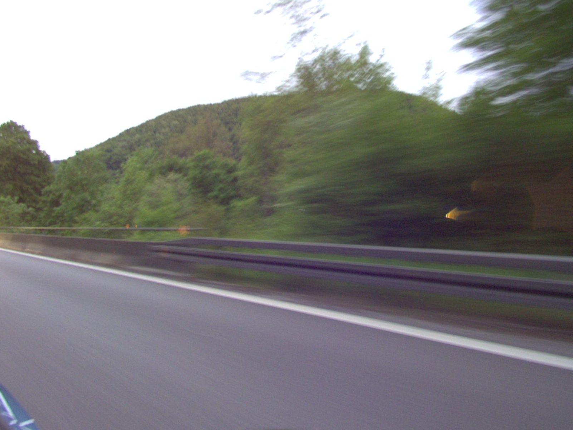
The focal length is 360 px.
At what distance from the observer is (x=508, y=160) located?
7.63 m

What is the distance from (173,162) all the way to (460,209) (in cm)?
4781

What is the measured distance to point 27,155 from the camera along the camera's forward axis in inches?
2156

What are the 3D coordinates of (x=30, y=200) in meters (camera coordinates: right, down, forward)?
(-40.61, -2.30, 56.17)

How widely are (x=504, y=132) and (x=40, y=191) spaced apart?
219 feet

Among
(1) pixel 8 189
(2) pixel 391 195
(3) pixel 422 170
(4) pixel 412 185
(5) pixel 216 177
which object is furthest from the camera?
(1) pixel 8 189

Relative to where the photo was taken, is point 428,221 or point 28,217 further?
point 28,217

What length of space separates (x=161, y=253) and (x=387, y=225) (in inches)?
252

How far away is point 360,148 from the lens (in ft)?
32.3

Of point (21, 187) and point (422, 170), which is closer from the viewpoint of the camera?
point (422, 170)

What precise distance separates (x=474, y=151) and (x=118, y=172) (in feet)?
125

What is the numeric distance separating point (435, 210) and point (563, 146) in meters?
2.70

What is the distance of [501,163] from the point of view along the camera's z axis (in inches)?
303

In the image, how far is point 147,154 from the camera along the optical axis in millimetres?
50761

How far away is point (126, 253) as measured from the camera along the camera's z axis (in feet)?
35.3

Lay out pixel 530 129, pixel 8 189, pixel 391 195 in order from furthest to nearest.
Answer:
pixel 8 189
pixel 391 195
pixel 530 129

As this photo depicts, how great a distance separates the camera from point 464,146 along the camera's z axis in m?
8.02

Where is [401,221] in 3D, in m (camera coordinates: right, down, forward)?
(2.99, 0.17, 9.34)

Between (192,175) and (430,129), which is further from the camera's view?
(192,175)

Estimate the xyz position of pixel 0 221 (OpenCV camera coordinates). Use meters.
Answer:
(-38.12, 0.81, 47.11)

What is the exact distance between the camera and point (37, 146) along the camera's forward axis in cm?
5790

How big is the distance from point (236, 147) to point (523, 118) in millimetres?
54244

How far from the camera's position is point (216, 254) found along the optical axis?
7.80 m
